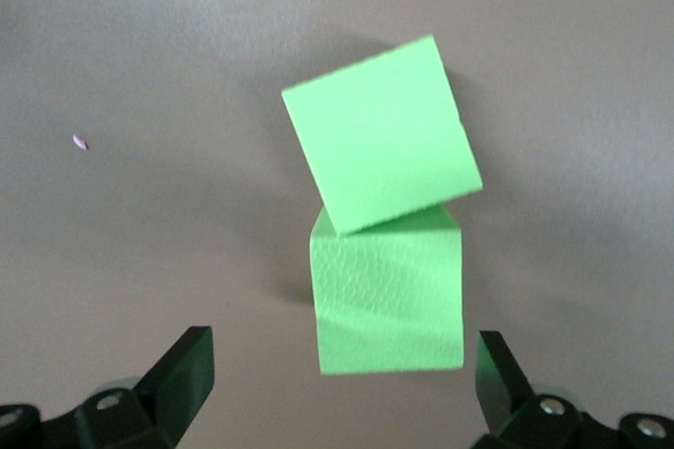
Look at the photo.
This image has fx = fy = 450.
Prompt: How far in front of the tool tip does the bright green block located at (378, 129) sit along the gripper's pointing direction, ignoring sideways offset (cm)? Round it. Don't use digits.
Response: One centimetre.

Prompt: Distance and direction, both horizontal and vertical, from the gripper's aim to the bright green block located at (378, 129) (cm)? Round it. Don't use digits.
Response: Right by one centimetre / up by eight centimetres.

